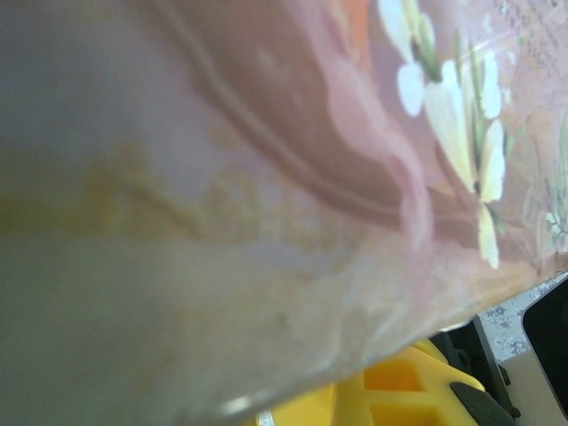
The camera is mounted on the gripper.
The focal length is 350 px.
From where the picture was taken, the surface at (x=538, y=303) is about 12 centimetres away.
The distance of the surface at (x=538, y=303) from the surface at (x=469, y=411) is about 9 centimetres.
Seen from the camera, the surface at (x=540, y=362) lies at a depth of 12 centimetres.
